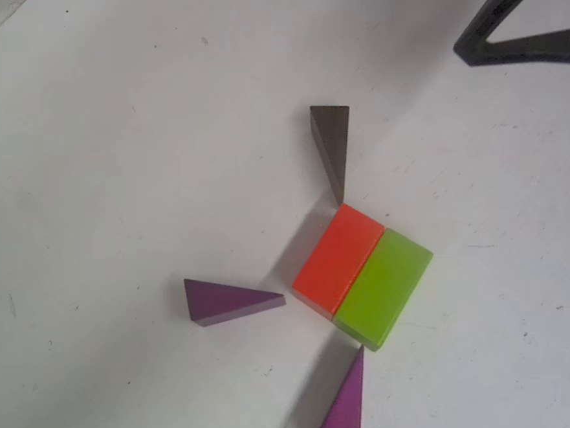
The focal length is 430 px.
[request] Which lies at a shorter distance from the camera: the purple wedge at 341,416 or pixel 158,168?
[reply] the purple wedge at 341,416
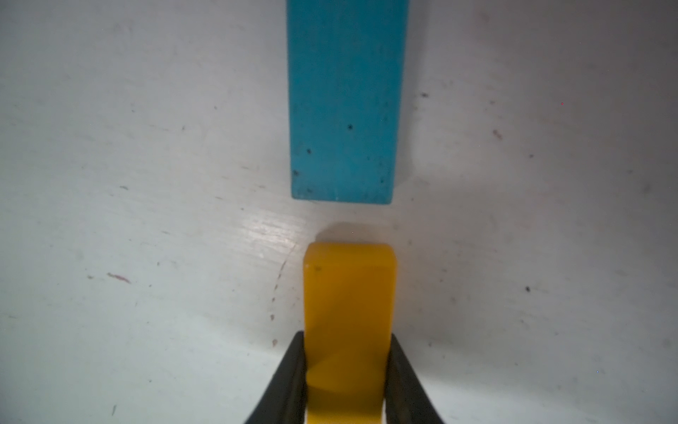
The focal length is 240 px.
[request] Which lies at a shorter distance from the camera: the blue bar at 344,99 or pixel 216,251?
[reply] the blue bar at 344,99
